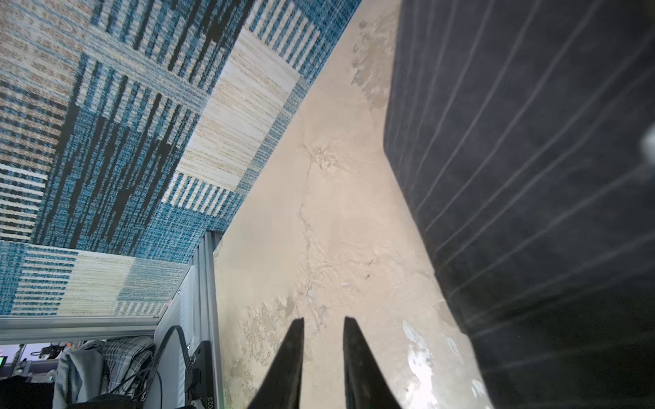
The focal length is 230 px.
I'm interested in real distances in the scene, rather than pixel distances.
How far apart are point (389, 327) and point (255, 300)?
191 mm

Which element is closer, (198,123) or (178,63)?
(178,63)

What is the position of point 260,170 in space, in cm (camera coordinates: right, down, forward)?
(-13.1, -6.2, 48.1)

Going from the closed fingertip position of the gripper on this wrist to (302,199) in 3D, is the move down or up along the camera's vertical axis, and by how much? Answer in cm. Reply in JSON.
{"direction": "up", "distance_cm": 5.3}

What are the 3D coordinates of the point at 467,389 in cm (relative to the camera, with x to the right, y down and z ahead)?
(7.7, 9.4, 12.3)

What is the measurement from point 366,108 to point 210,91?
269 millimetres

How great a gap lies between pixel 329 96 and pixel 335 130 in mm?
59

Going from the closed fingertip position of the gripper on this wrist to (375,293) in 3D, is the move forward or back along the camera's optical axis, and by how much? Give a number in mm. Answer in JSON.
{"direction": "forward", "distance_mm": 83}

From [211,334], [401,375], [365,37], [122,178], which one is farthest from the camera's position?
[122,178]

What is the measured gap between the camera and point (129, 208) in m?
0.420

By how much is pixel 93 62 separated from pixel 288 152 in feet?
0.891

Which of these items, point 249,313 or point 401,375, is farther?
point 249,313

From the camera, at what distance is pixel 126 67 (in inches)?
12.40

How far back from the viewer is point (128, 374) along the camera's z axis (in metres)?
0.481

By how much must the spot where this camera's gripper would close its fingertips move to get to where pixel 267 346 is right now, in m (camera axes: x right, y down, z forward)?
(-0.061, 0.098, 0.158)

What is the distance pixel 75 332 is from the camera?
1.590 ft

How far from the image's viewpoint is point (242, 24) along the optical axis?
0.337 meters

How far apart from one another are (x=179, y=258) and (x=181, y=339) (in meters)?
0.212

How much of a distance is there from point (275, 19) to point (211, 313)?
447 millimetres

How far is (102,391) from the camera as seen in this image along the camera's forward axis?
0.482 m

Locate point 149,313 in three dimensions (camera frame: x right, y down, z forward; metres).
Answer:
(-0.432, 0.259, 0.571)

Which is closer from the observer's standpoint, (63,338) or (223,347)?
(223,347)

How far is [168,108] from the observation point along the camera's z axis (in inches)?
14.15

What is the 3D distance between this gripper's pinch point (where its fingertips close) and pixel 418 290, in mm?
89

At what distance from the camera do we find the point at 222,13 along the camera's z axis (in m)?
0.322

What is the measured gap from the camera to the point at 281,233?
294 mm

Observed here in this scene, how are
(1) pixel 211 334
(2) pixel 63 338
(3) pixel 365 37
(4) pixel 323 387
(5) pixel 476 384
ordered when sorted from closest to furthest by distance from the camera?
(5) pixel 476 384, (4) pixel 323 387, (3) pixel 365 37, (1) pixel 211 334, (2) pixel 63 338
